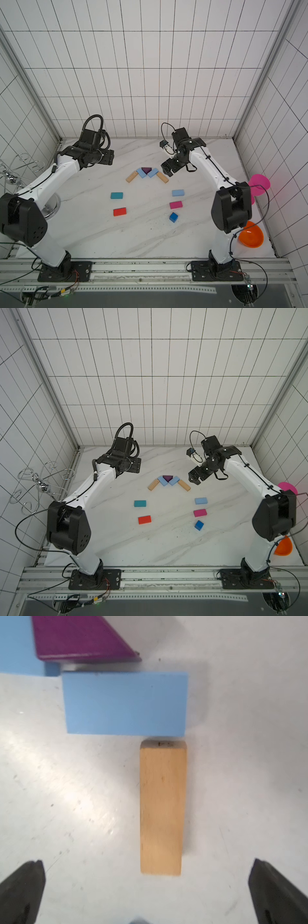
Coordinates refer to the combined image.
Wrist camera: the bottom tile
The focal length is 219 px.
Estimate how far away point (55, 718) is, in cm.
12.2
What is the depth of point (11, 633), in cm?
9.7
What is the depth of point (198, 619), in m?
0.104
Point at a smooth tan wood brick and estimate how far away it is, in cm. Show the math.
Position in the image: (162, 807)
Opposite edges: (140, 808), (185, 808)
Size in the image = 185 - 140 = 45 px
Real size ~ 2.4 cm
Distance = focal length * real size / size in the image = 219 * 2.4 / 45 = 11.7 cm
